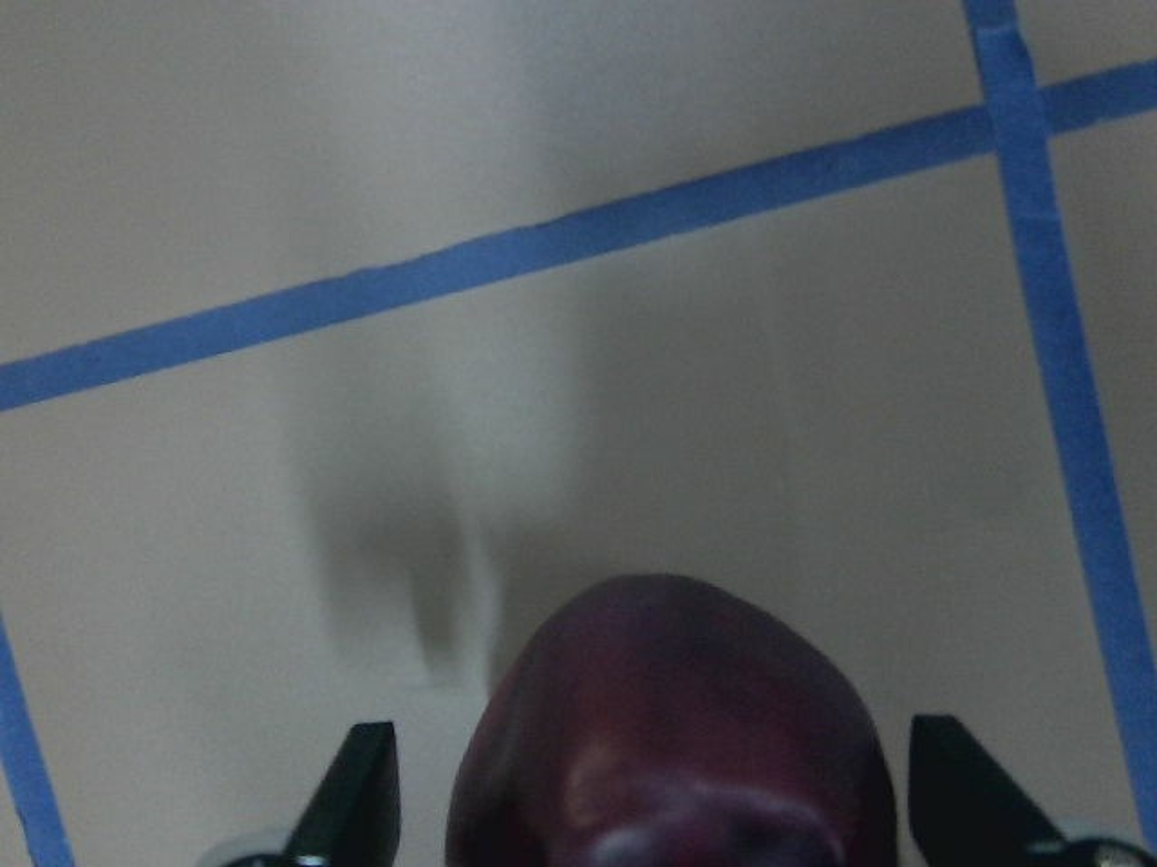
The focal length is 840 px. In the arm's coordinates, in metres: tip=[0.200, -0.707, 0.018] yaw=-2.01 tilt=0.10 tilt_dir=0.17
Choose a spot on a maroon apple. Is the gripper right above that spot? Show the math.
Maroon apple: pixel (669, 703)
Spot straight below the gripper: (648, 737)
Offset right in the image ≈ 0.004 m
Offset up in the image ≈ 0.013 m
Image right, in the arm's axes = (cos(yaw), sin(yaw)) = (cos(-2.01), sin(-2.01)) = (-0.425, -0.905)
Image up, in the arm's axes = (-sin(yaw), cos(yaw)) = (0.905, -0.425)
Move = offset right × image right + offset up × image up = 0.004 × (-0.425, -0.905) + 0.013 × (0.905, -0.425) = (0.010, -0.009) m
Target = tip + move = (0.200, -0.707) + (0.010, -0.009) = (0.210, -0.716) m
Distance to move = √(0.010² + (-0.009)²) = 0.013 m
Lined up (within 0.02 m)? 0.013 < 0.02, so yes
